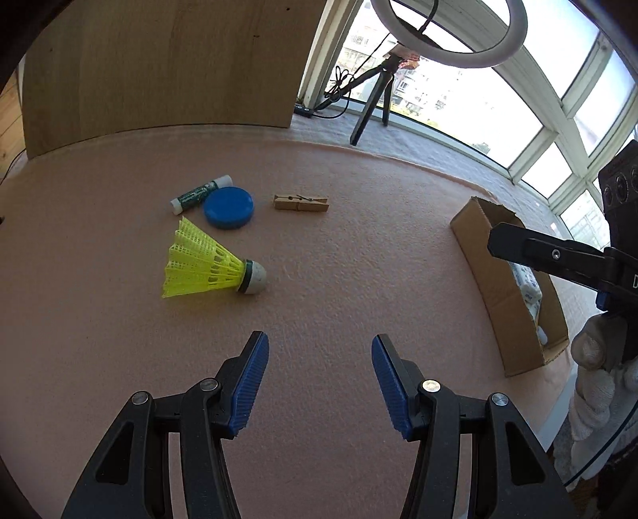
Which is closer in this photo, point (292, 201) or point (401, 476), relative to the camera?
point (401, 476)

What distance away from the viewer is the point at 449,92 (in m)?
0.470

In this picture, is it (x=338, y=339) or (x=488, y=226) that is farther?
(x=488, y=226)

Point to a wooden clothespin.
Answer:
(301, 203)

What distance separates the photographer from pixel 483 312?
275 millimetres

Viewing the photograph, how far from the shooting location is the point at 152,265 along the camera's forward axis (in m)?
0.179

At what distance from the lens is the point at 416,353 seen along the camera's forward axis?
21.6 centimetres

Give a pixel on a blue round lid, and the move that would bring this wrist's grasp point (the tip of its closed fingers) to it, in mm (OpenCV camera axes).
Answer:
(228, 208), offset (-88, -96, 88)

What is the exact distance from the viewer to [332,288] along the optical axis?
22.5 centimetres

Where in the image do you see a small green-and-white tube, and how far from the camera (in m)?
(200,194), 0.216 m

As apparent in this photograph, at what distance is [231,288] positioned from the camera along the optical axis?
0.638 feet

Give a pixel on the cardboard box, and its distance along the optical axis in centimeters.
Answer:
(507,296), 24.4 centimeters

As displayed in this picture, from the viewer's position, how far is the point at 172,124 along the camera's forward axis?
0.924ft

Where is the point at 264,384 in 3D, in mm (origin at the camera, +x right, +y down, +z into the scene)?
(-41, 82, 165)

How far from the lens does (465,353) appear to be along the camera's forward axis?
0.233 m

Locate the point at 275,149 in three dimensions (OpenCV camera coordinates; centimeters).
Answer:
(-6.3, -17.2, 30.9)

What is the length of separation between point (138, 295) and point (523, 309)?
1.312ft

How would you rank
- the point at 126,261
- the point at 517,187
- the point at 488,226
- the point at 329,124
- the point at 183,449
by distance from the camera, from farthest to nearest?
the point at 517,187 → the point at 329,124 → the point at 488,226 → the point at 126,261 → the point at 183,449

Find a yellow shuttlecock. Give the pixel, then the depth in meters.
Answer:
[207,266], 0.156 meters

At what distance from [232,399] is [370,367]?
14.8 cm

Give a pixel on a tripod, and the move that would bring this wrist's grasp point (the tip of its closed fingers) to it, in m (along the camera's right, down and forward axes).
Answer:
(375, 100), offset (0.096, -0.335, 0.215)

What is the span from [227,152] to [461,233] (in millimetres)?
352

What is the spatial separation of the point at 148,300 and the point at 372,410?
20.5cm
